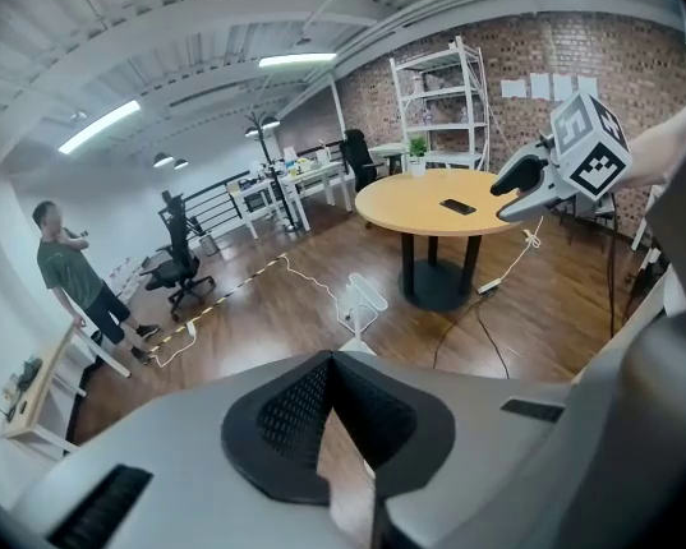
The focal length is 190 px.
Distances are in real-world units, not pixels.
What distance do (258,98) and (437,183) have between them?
5538 millimetres

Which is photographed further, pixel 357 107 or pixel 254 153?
pixel 254 153

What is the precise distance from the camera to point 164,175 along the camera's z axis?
3904 millimetres

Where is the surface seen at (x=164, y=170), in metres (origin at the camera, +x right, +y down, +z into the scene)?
(-5.349, -2.986, 3.845)

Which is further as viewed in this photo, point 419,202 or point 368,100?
point 368,100

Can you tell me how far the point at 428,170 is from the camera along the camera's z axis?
4.237 feet

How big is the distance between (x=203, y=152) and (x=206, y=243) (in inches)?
172.84

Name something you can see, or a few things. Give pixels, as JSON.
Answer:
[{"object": "dustpan", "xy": [362, 301]}]

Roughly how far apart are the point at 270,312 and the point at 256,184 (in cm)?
208.3

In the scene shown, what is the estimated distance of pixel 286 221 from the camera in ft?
9.91

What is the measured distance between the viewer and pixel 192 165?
435.6 cm

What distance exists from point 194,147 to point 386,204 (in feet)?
22.02

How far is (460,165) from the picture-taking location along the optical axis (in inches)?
88.93

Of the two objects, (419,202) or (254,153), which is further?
(254,153)

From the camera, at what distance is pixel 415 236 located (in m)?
1.97

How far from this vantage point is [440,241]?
5.878 ft

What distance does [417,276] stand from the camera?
1525 millimetres

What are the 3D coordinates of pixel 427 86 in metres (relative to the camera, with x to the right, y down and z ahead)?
(1.312, -2.717, 1.931)
